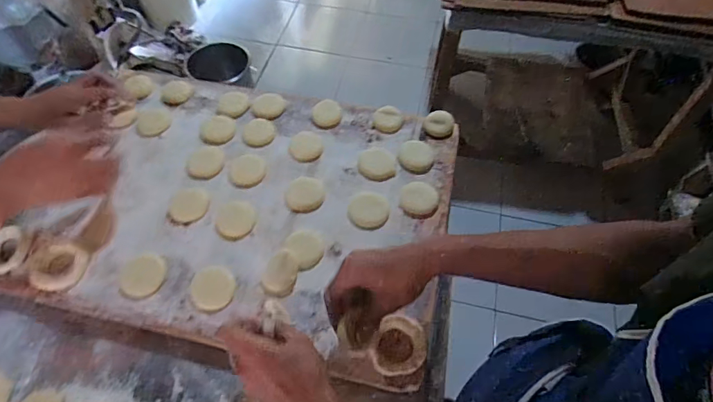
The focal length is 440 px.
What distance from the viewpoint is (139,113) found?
2.359 ft

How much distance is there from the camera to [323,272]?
0.57m

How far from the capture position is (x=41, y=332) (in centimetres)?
55.6

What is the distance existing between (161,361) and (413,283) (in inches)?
12.73

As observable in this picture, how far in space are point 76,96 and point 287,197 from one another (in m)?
0.39

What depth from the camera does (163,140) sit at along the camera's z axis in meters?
0.70

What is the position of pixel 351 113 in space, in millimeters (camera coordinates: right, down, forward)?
(-8, -143, 722)

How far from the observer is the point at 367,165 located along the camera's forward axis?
0.67 metres

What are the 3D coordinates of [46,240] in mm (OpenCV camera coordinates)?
(-411, 53, 587)

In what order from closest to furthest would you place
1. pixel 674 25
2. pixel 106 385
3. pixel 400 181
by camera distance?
pixel 106 385 < pixel 400 181 < pixel 674 25

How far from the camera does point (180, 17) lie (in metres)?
2.45

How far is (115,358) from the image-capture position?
1.767 feet

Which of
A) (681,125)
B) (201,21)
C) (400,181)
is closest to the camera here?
(400,181)

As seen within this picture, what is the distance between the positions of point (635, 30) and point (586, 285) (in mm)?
1250

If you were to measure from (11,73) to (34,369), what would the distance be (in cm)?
136.7

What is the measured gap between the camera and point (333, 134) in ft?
2.30

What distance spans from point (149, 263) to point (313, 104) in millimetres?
353

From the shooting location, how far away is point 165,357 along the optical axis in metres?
0.54

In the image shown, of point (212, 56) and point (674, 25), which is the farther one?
point (212, 56)

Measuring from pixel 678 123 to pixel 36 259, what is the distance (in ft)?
6.09

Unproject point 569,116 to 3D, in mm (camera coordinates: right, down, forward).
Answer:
(967, -382, 2011)

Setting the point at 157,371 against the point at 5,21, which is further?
the point at 5,21

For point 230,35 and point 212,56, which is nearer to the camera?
point 212,56
